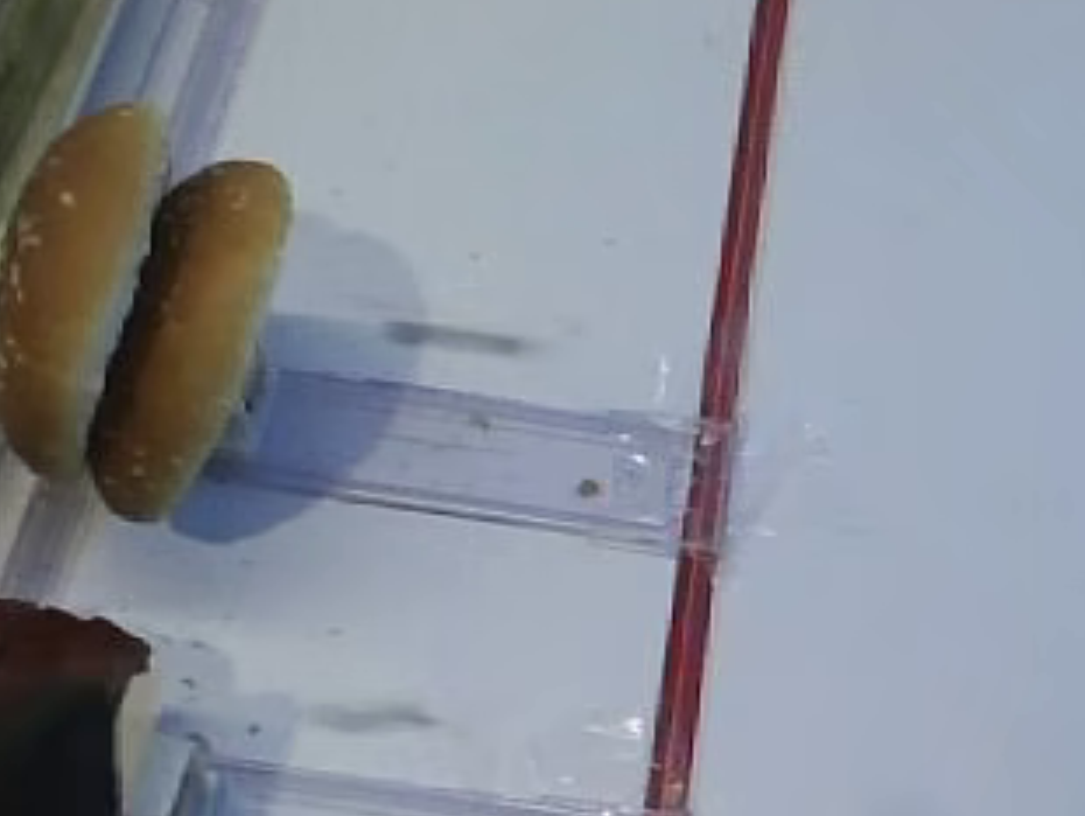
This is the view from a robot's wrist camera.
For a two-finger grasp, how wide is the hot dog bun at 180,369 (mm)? roughly 29 millimetres
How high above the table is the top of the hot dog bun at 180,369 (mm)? roughly 84 millimetres
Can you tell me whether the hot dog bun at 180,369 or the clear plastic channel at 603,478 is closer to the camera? the hot dog bun
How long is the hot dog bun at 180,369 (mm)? roughly 87 millimetres
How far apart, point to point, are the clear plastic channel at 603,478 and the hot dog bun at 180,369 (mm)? roughly 126 millimetres
